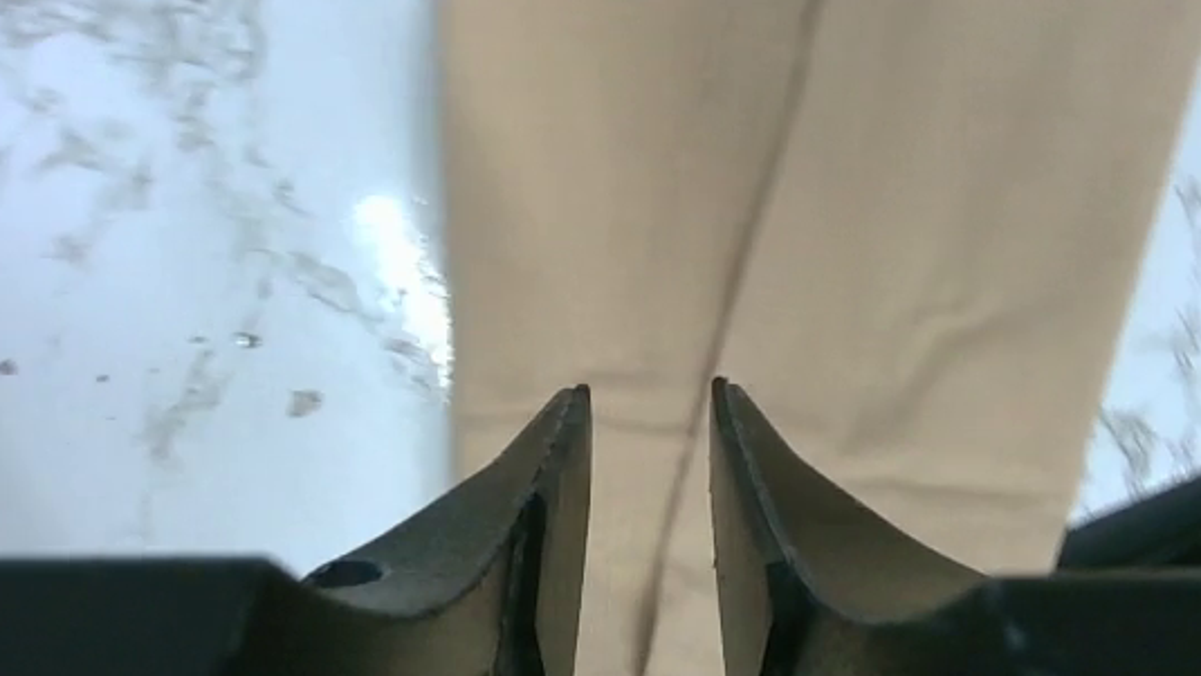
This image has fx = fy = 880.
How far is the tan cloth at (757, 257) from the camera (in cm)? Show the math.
Real size ≈ 21.1 cm
Edges: (452, 257), (1137, 257)
Apparent size = 1137 − 452 = 685 px
Distance from the camera = focal length × real size ÷ apparent size = 880 × 21.1 ÷ 685 = 27.1 cm
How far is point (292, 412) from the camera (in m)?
0.266
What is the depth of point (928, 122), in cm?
26.1
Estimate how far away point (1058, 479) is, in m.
0.293
